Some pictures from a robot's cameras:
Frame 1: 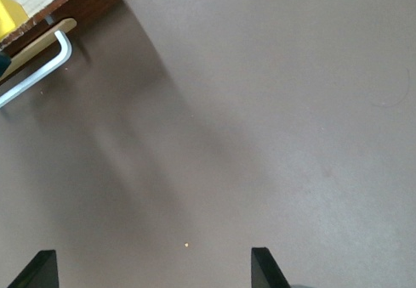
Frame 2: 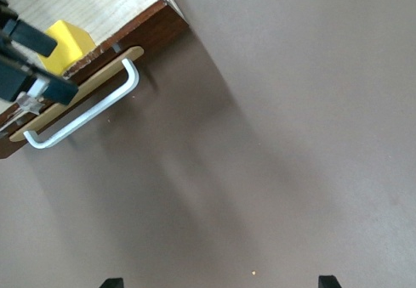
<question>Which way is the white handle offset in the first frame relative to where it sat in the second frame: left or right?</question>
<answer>Left</answer>
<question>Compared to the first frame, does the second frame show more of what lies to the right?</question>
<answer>No</answer>
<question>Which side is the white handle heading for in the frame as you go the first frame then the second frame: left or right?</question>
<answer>Right</answer>
